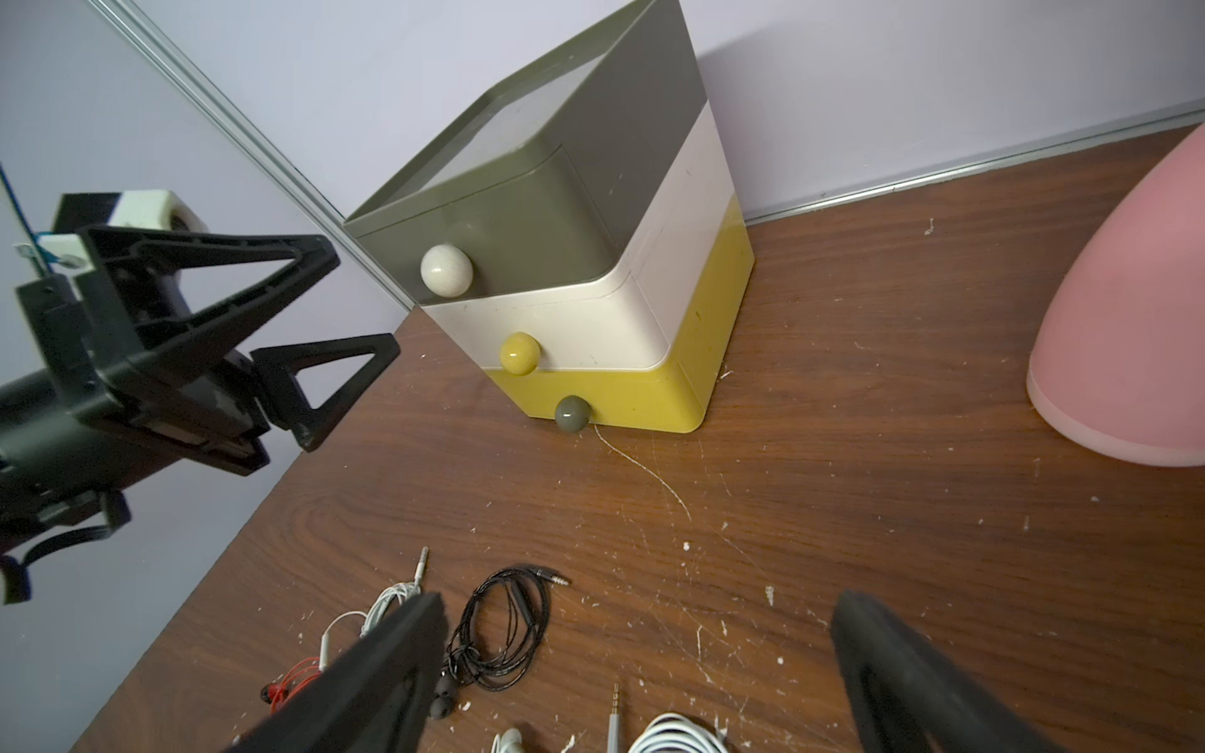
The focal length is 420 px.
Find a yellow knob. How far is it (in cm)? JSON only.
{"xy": [521, 349], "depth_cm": 29.1}
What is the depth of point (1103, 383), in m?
0.19
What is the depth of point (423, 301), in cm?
30.7
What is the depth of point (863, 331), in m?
0.31
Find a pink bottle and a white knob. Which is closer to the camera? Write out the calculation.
Pink bottle: at (1114, 385), depth ~ 18.4 cm
White knob: at (445, 268), depth ~ 24.4 cm
Depths: 18.4 < 24.4
Closer: pink bottle
